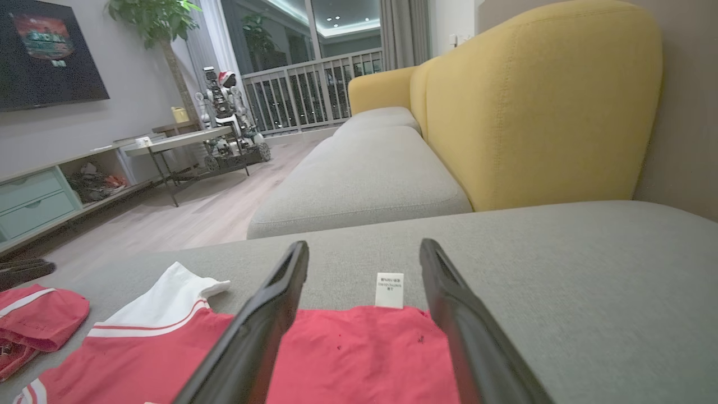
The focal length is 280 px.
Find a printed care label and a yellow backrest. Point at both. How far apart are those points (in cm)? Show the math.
Printed care label: at (390, 281), depth ≈ 25.8 cm
Yellow backrest: at (542, 91), depth ≈ 47.9 cm
Offset in the image plane ≈ 41.1 cm
Depth offset = 47.9 - 25.8 = 22.1 cm
Total distance = √(offset in the image plane² + depth offset²) = √(41.1² + 22.1²) = 46.7 cm
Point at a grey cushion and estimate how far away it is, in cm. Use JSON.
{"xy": [374, 178], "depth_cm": 72.9}
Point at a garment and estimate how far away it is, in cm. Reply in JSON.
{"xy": [63, 309], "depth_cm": 34.0}
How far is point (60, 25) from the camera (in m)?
1.96
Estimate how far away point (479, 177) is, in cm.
61.8
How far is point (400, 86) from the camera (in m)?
2.63
